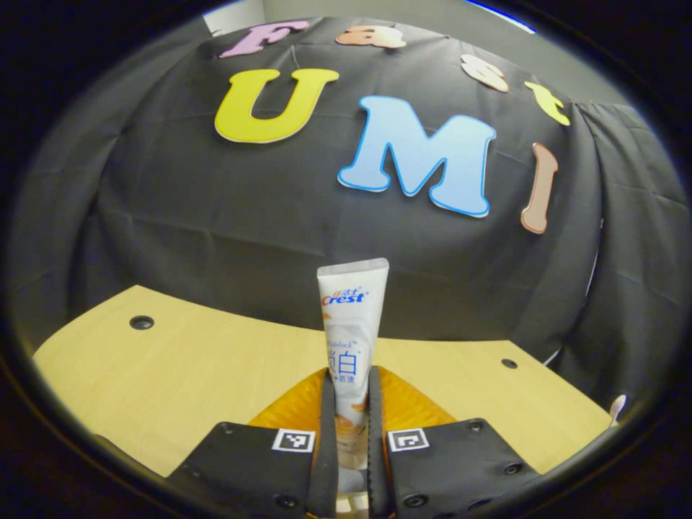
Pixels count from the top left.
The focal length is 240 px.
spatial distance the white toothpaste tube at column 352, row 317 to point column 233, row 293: 68.6 cm
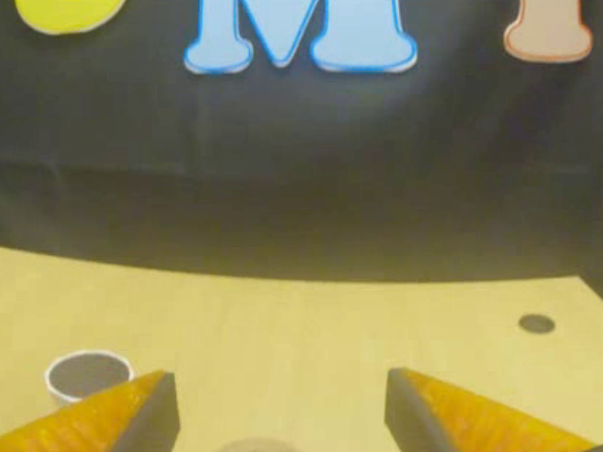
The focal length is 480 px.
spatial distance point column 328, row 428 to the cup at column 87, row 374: 23.2 cm
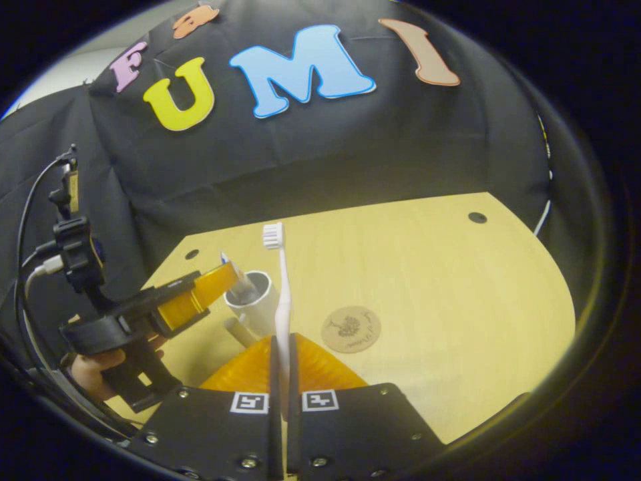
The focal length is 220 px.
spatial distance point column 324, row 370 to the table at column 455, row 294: 30.4 cm
